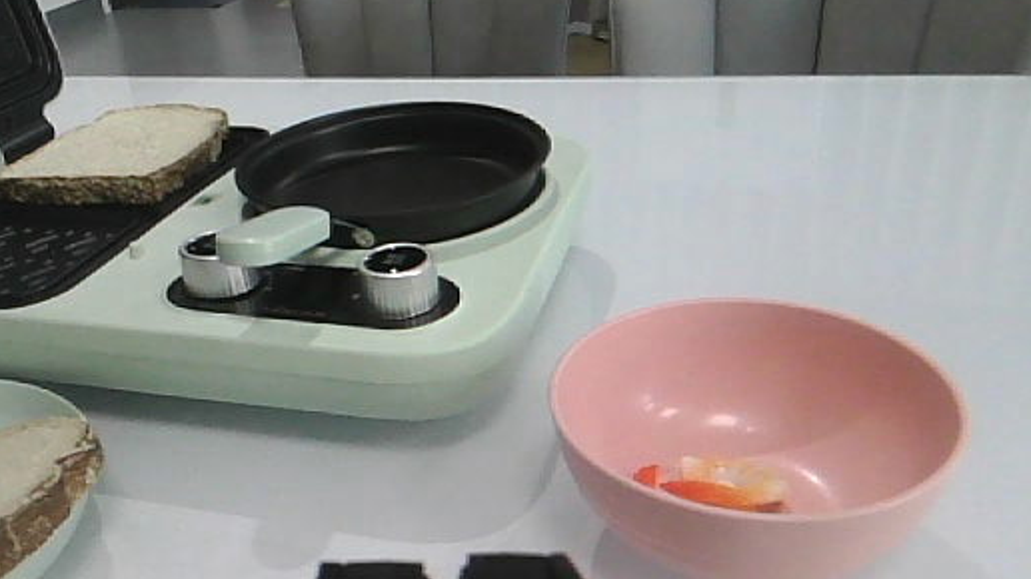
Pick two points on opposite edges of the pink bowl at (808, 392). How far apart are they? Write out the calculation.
Actual size ~ 12.0 cm
Edge pixels: (564, 443), (962, 443)
Size in pixels = 962 - 564 = 398 px
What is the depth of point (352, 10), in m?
1.70
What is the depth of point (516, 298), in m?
0.41
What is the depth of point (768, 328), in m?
0.38
